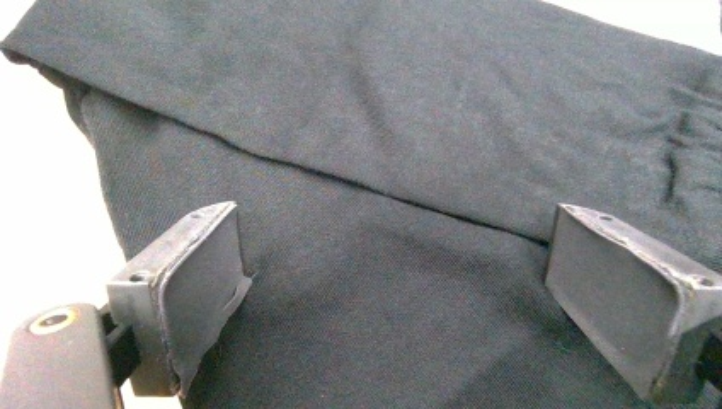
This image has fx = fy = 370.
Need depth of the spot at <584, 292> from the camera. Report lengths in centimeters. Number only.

8.7

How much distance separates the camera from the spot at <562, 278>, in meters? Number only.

0.095

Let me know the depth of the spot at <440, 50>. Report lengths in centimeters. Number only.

17.3

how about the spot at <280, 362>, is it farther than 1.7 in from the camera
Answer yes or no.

yes

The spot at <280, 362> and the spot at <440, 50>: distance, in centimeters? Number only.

14.8

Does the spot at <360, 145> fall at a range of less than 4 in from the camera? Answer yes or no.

no

